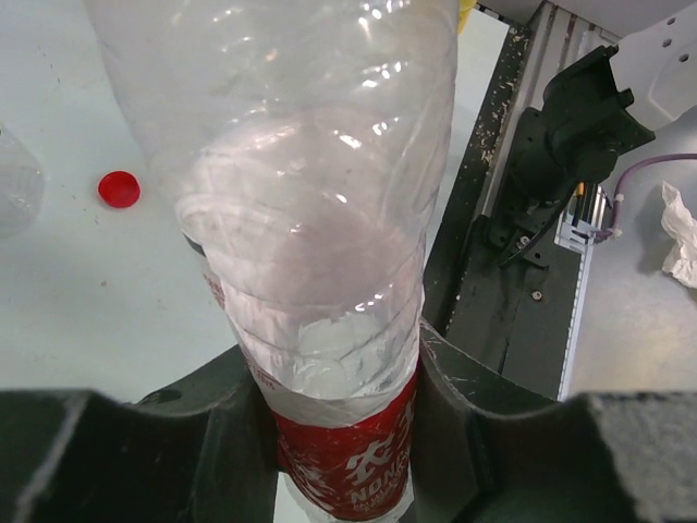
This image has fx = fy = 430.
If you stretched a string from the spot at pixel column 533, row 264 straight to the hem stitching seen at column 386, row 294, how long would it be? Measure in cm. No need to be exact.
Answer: I can't find the hem stitching in this picture.
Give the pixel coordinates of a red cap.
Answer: column 119, row 190
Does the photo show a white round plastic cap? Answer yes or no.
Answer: No.
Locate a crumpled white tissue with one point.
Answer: column 681, row 235
